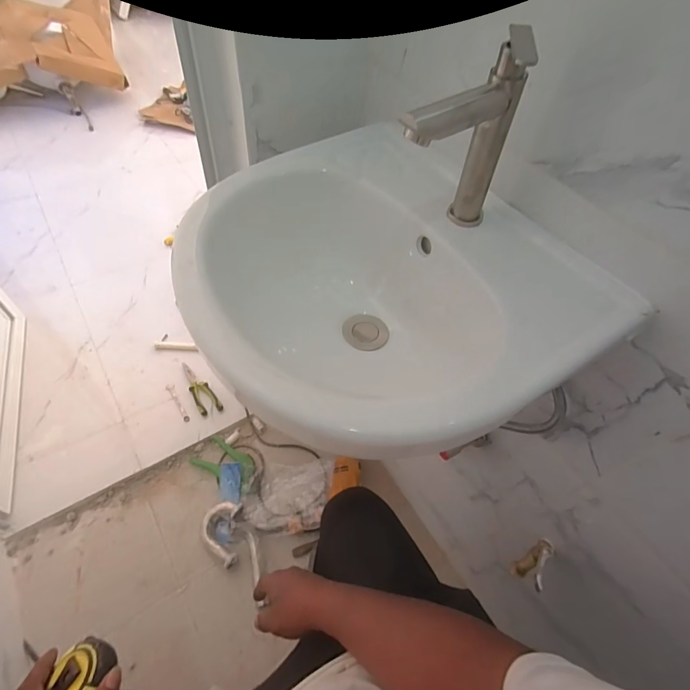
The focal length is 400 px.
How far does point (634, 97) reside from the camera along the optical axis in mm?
329

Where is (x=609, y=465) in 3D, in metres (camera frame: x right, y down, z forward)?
(0.325, 0.148, 0.486)

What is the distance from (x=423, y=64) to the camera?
494 millimetres

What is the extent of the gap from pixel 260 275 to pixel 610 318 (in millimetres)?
376

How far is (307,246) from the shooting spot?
499 mm

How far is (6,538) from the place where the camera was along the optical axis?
0.933 metres

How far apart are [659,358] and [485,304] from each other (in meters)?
0.175

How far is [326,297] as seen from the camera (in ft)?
1.698

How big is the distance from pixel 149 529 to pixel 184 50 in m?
1.015

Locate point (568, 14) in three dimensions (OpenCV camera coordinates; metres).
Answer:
(0.203, -0.300, 0.360)

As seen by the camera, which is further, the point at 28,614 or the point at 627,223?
the point at 28,614

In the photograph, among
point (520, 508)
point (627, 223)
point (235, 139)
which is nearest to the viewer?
point (627, 223)

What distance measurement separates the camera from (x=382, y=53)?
20.98 inches

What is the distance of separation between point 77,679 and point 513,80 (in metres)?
0.713

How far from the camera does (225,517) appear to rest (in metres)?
1.001

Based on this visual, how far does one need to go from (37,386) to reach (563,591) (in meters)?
1.468

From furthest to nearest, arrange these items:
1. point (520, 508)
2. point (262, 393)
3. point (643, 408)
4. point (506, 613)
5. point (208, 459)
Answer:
point (208, 459)
point (506, 613)
point (520, 508)
point (643, 408)
point (262, 393)

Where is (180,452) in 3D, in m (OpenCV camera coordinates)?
(-0.455, 0.297, 1.095)

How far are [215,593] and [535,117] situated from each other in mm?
1091

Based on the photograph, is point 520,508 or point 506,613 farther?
point 506,613

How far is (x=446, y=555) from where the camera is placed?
1.007 metres

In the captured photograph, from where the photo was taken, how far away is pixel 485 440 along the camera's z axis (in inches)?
26.48
